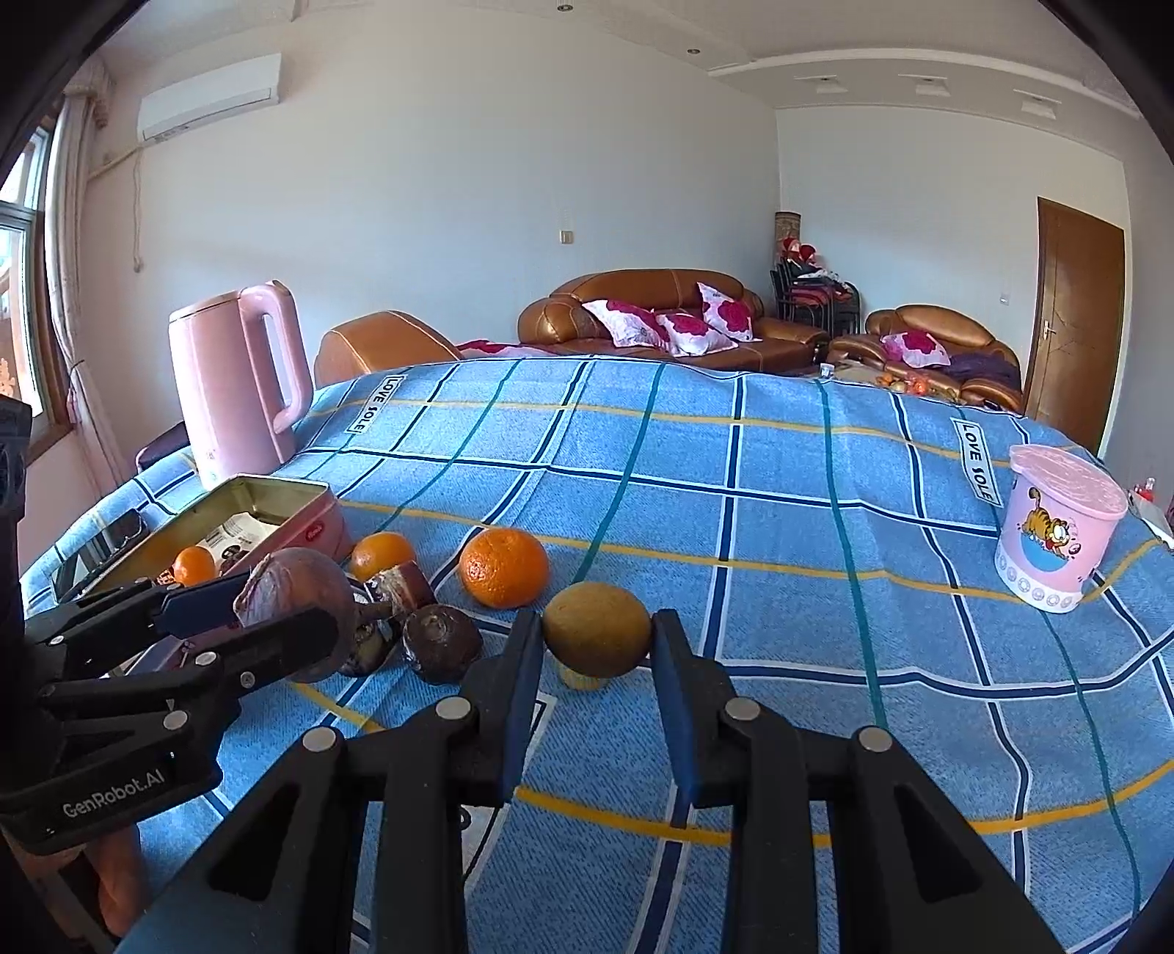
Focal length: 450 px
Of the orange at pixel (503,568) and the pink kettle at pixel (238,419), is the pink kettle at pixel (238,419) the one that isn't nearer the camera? yes
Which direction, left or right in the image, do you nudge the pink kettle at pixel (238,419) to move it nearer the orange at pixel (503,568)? right
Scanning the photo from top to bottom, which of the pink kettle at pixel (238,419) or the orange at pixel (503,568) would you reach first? the pink kettle
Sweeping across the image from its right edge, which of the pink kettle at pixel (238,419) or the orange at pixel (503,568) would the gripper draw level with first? the orange
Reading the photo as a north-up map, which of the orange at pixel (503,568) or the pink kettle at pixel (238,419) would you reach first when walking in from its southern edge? the orange
